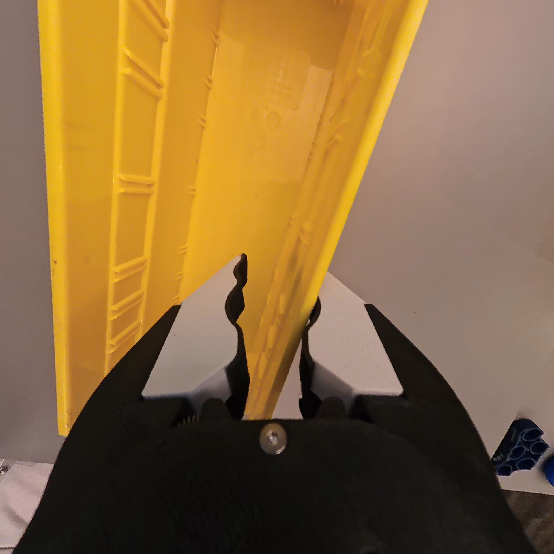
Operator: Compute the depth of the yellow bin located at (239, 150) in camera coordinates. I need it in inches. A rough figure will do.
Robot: around 6 inches
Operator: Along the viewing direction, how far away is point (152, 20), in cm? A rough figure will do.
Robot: around 10 centimetres
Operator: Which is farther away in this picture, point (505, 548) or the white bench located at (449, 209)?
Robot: the white bench located at (449, 209)
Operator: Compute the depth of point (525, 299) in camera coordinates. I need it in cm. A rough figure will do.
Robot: around 20 centimetres
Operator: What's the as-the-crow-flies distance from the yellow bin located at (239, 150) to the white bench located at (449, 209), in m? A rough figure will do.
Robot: around 0.16 metres
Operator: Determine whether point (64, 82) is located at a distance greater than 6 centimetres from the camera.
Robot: yep
